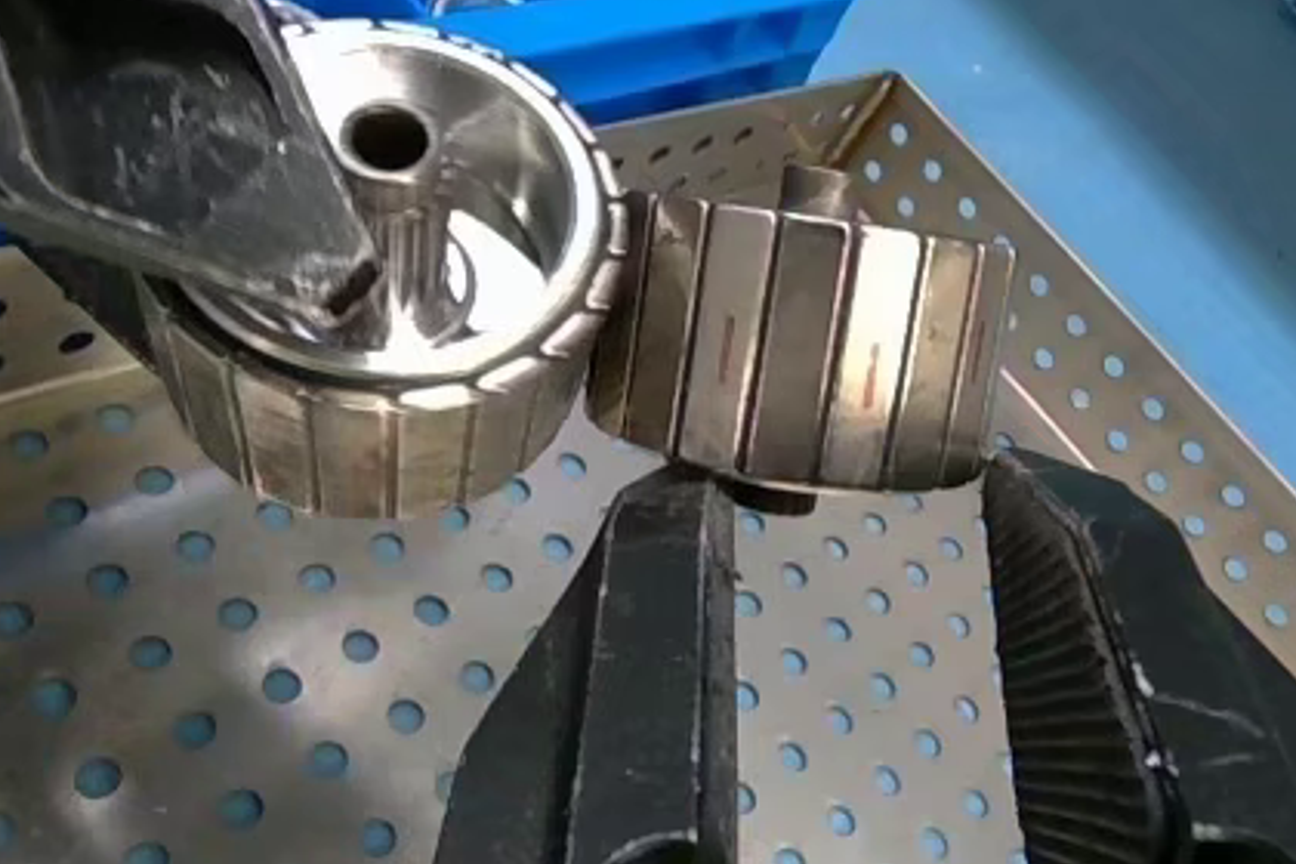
Question: Can you work out the 3D position of the metal roller relative to the camera? Please use x forward, y left, z up and give the numbers in cm.
Answer: (9.7, -0.7, 0.2)

